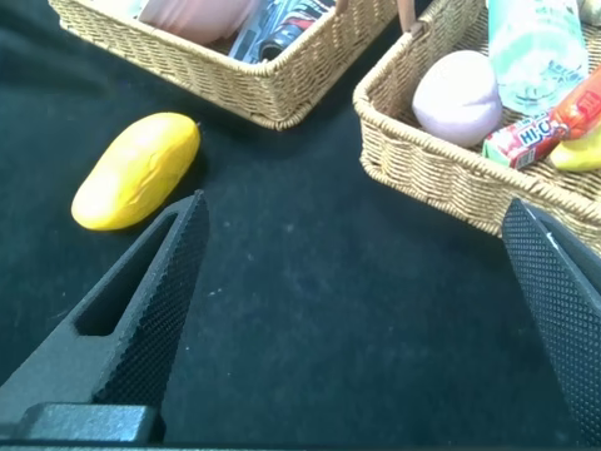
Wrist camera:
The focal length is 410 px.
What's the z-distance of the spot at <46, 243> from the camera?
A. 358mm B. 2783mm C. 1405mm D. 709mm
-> A
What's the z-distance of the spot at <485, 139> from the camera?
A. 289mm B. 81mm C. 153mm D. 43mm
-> A
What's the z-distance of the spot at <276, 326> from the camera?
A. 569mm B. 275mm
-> B
